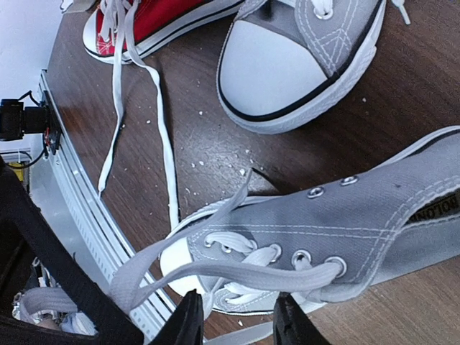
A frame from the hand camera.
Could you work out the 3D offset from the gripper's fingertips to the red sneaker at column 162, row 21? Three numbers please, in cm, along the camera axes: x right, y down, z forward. (-6.2, -18.1, 8.2)
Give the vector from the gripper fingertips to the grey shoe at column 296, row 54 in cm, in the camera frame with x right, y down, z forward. (2.9, -11.1, 1.5)
